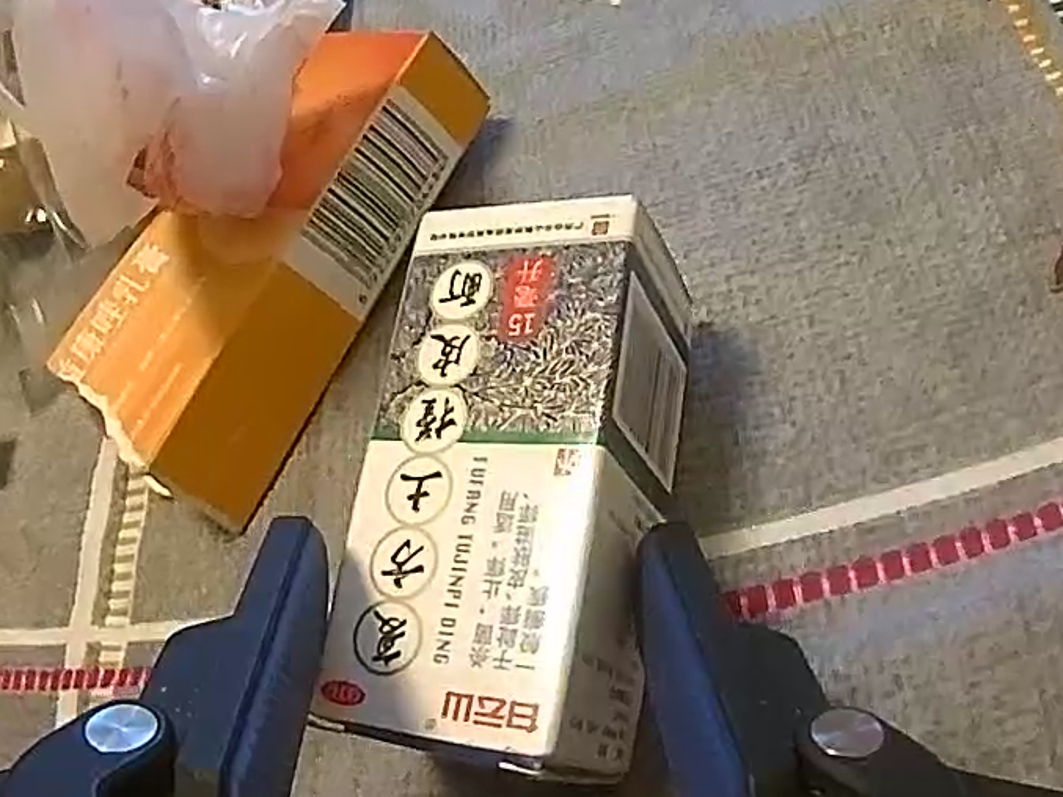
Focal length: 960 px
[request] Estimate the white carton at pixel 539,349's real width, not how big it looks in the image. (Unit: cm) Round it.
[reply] 4
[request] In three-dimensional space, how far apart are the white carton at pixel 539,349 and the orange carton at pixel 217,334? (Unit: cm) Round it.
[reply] 7
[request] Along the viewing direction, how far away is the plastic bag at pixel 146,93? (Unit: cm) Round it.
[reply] 15
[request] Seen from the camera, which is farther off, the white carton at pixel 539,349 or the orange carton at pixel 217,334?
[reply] orange carton
